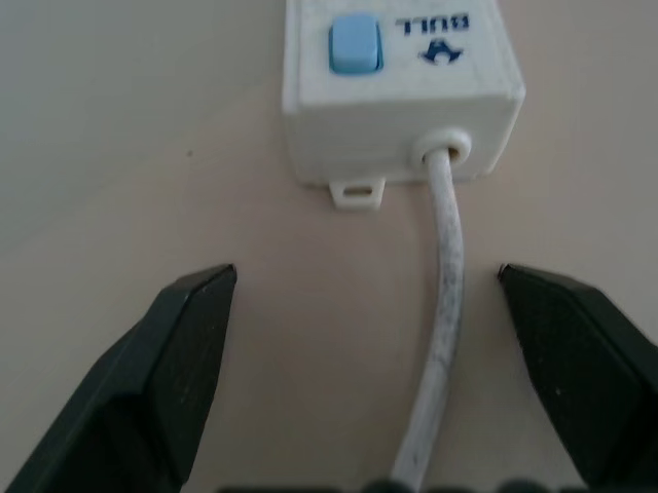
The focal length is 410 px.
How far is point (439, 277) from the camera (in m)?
0.094
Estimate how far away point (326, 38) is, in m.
0.101
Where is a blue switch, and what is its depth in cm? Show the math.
Location: (355, 41)
Endpoints: (329, 46), (379, 42)
Size in the image = sqrt((379 - 329)^2 + (46 - 42)^2) = 50 px
True size ≈ 1.2 cm
Distance from the camera = focal length * true size / size in the image = 410 * 1.2 / 50 = 9.8 cm
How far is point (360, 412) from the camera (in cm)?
8.8
